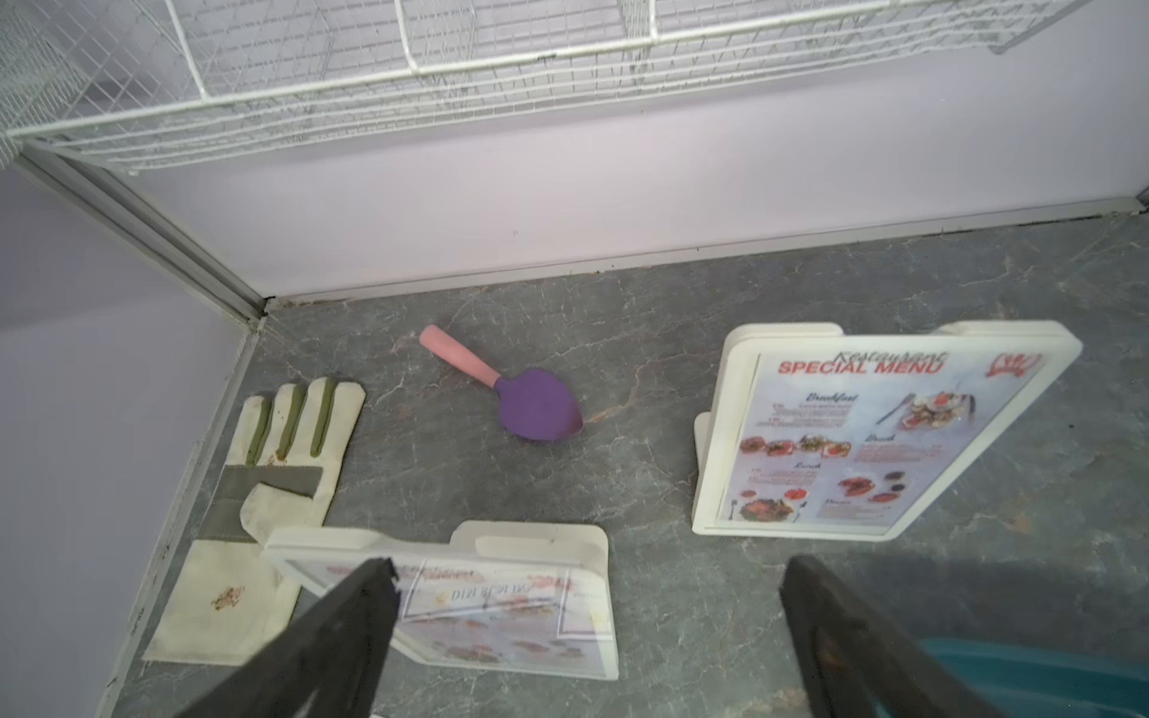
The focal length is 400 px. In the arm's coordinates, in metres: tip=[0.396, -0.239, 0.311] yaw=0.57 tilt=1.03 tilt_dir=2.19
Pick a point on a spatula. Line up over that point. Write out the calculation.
Spatula: at (504, 393)
Where the gripper would land: (598, 601)
Offset right in the picture ≈ -0.107 m
Offset up in the picture ≈ 0.194 m
Picture right, in the arm's axes = (cos(yaw), sin(yaw)) = (cos(0.57), sin(0.57)) = (0.842, 0.540)
Picture up, in the arm's axes = (-sin(yaw), cos(yaw)) = (-0.540, 0.842)
Move = offset right × picture right + offset up × picture up = -0.107 × (0.842, 0.540) + 0.194 × (-0.540, 0.842) = (-0.195, 0.106) m
New position = tip + move = (0.396, -0.239) + (-0.195, 0.106) = (0.201, -0.133) m
Length of the move = √((-0.195)² + 0.106²) = 0.222 m
Lined up to begin with (within 0.02 m)? 0.222 ≥ 0.02, so no
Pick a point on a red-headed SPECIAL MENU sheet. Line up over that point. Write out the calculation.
Red-headed SPECIAL MENU sheet: at (865, 443)
Where the gripper would land: (598, 601)
Offset right in the picture ≈ 0.169 m
Offset up in the picture ≈ 0.083 m
Picture right, in the arm's axes = (cos(yaw), sin(yaw)) = (cos(0.57), sin(0.57)) = (0.842, 0.540)
Picture up, in the arm's axes = (-sin(yaw), cos(yaw)) = (-0.540, 0.842)
Move = offset right × picture right + offset up × picture up = 0.169 × (0.842, 0.540) + 0.083 × (-0.540, 0.842) = (0.097, 0.161) m
New position = tip + move = (0.396, -0.239) + (0.097, 0.161) = (0.493, -0.078) m
Length of the move = √(0.097² + 0.161²) = 0.188 m
Lined up to begin with (within 0.02 m)? 0.188 ≥ 0.02, so no
